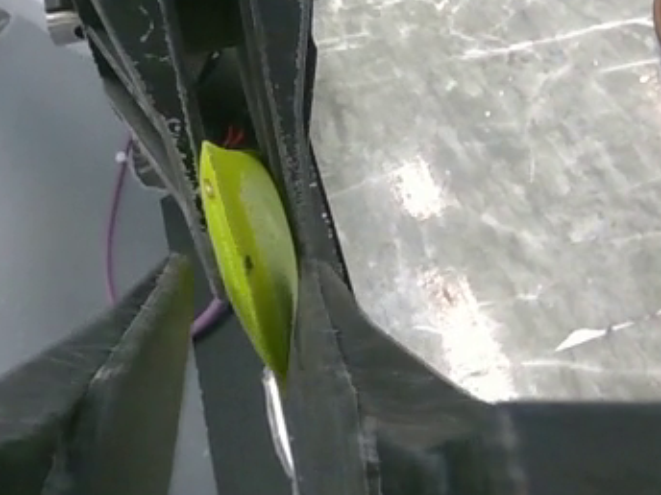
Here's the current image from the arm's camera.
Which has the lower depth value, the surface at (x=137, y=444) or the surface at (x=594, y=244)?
the surface at (x=137, y=444)
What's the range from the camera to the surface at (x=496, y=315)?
~436 mm
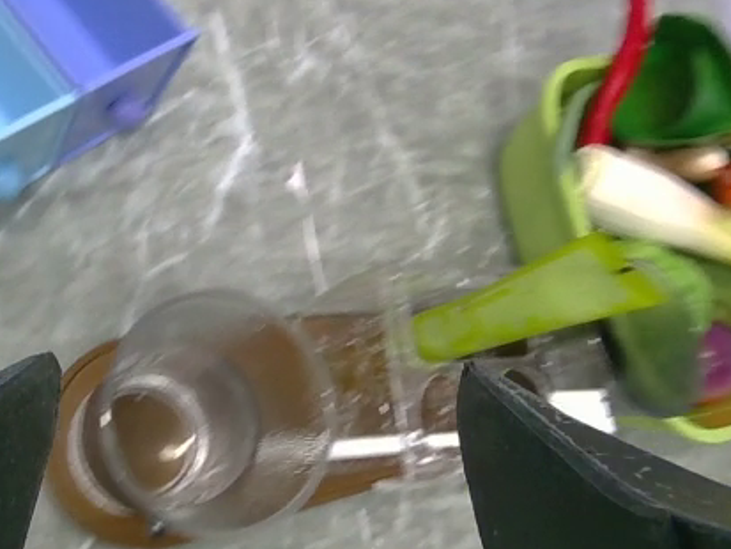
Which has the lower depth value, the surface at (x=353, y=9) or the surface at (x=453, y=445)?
the surface at (x=453, y=445)
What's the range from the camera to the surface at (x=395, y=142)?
~500 mm
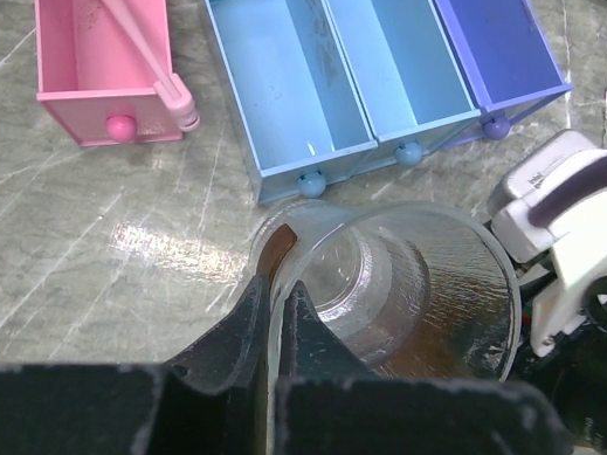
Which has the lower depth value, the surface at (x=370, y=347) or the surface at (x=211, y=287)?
the surface at (x=370, y=347)
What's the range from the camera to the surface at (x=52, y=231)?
~311 mm
